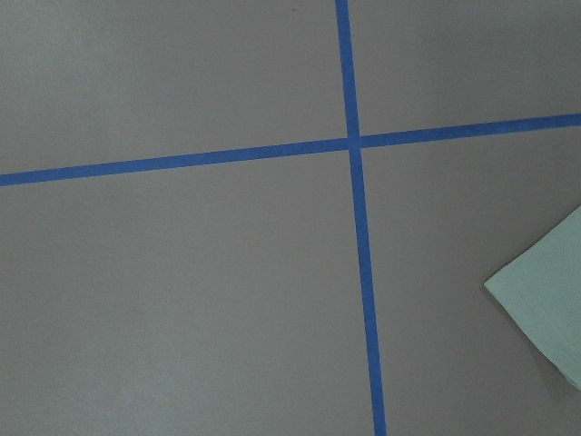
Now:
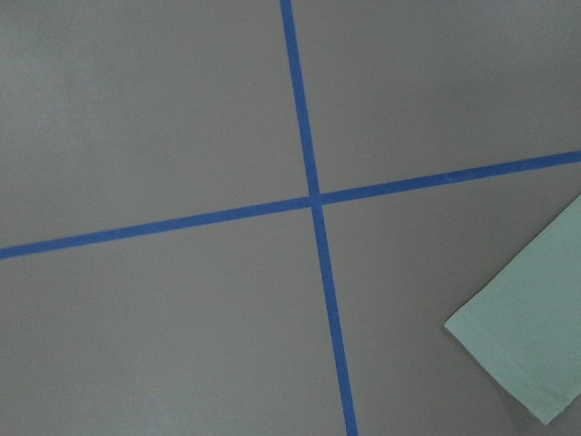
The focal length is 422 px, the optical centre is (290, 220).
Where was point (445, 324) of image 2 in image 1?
[485, 284]
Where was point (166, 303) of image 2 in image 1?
[185, 246]
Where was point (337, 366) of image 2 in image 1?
[365, 322]
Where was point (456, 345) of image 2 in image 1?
[494, 306]
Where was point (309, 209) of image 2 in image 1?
[346, 151]
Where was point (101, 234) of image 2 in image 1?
[116, 167]
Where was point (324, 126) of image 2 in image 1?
[369, 61]
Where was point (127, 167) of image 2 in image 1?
[148, 95]
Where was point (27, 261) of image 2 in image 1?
[34, 192]
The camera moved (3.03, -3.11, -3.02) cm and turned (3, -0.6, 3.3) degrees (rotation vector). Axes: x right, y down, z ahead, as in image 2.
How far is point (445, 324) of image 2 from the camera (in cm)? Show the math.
In image 1: (485, 284)
Lens distortion: small
With the camera's turn undone = (485, 284) rotated by (-3, 0.6, -3.3) degrees = (496, 296)
Parallax in x = 496 − 445 = 51 px
Pixels from centre = 496 − 290 = 206 px
Depth = (focal length × move right − pixels from centre × move ahead) ÷ parallax = (422 × 3.03 − 206 × (-3.02)) ÷ 51 = (1278.66 − (-622.12)) ÷ 51 = 1900.78 ÷ 51 = 37.3 cm
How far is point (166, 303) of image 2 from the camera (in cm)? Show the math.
In image 1: (185, 246)
Lens distortion: small
With the camera's turn undone = (185, 246) rotated by (-3, 0.6, -3.3) degrees = (191, 274)
Parallax in y = 274 − 303 = -29 px
Pixels from centre = 274 − 220 = 54 px
Depth = (focal length × move down − pixels from centre × move ahead) ÷ parallax = (422 × (-3.11) − 54 × (-3.02)) ÷ (-29) = (-1312.42 − (-163.08)) ÷ (-29) = -1149.34 ÷ (-29) = 39.6 cm
